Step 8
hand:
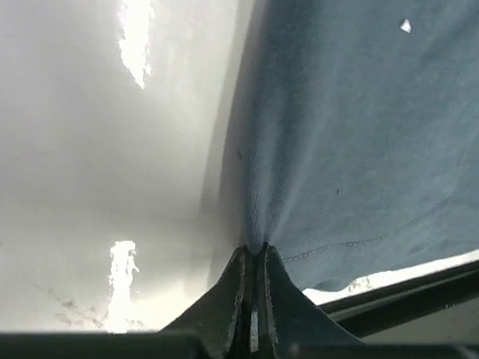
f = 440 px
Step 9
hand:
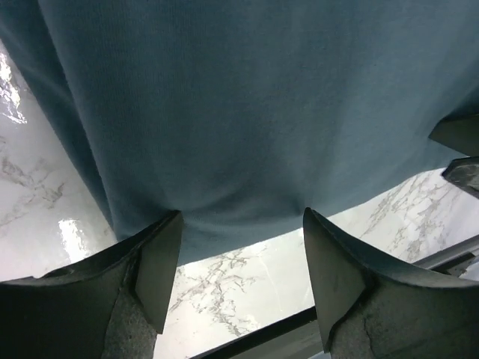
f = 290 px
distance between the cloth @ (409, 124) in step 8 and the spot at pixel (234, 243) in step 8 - 8 cm.
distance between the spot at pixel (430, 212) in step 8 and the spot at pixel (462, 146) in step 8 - 3 cm.
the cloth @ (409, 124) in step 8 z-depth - 16 cm.
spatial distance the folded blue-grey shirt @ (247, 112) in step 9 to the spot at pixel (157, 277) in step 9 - 8 cm.
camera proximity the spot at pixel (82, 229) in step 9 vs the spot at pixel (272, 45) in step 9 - The spot at pixel (272, 45) in step 9.
